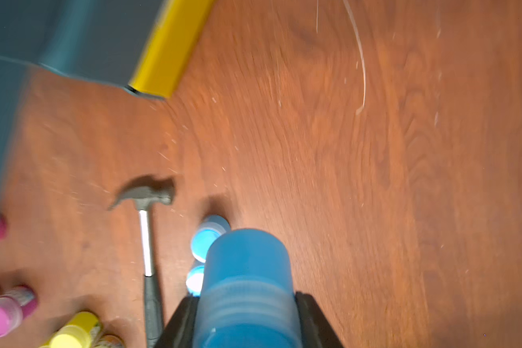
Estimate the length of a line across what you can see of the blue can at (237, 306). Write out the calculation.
Real size ≈ 2.9 cm
Endpoints: (197, 311), (294, 301)
Size in pixels = √((294 - 197)² + (311 - 301)²) = 98 px
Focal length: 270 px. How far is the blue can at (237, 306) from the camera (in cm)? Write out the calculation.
Depth = focal length × real size / size in pixels = 270 × 2.9 / 98 = 8.0 cm
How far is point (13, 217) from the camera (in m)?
0.283
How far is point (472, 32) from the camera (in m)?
0.233
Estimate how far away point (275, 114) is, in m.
0.254
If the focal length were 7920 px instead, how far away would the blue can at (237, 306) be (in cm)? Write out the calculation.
Depth = focal length × real size / size in pixels = 7920 × 2.9 / 98 = 234.4 cm
